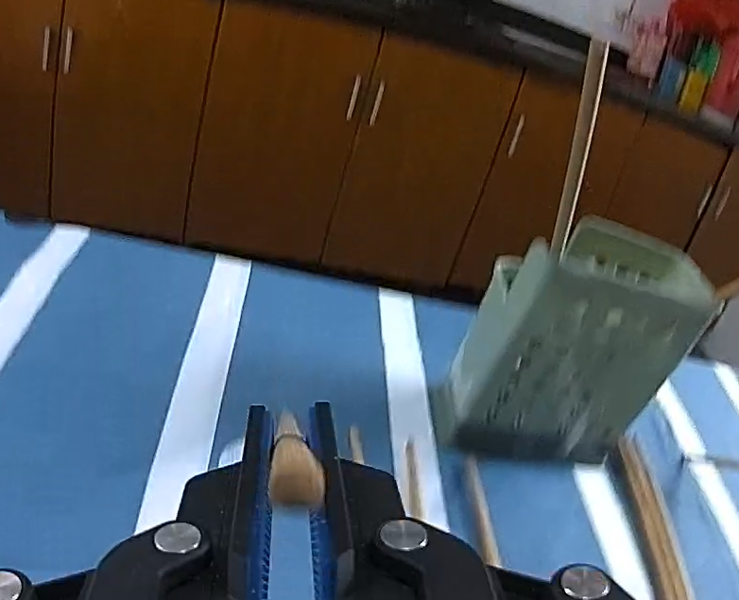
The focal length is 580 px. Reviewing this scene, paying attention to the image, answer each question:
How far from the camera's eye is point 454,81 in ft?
4.428

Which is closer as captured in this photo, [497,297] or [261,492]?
[261,492]

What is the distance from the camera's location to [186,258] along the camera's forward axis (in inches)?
16.82

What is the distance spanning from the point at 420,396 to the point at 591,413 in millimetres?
114

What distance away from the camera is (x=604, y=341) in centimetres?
30.7

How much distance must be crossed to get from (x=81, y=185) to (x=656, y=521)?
1451 mm

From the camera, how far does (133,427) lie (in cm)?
28.7

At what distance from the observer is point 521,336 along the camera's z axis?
0.302 meters

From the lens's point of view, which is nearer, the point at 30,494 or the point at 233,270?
the point at 30,494

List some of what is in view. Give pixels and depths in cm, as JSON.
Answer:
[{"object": "green holder", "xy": [565, 357], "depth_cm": 31.2}]

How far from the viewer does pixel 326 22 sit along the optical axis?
122.5 cm

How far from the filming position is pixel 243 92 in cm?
129.0

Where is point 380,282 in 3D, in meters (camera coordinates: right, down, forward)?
(0.032, -0.052, 1.686)

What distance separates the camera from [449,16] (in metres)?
1.399

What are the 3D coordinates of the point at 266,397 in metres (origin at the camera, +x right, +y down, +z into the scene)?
(-0.060, 0.058, 0.339)

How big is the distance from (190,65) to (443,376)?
111.4 centimetres

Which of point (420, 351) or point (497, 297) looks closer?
point (497, 297)

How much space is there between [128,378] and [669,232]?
5.872ft
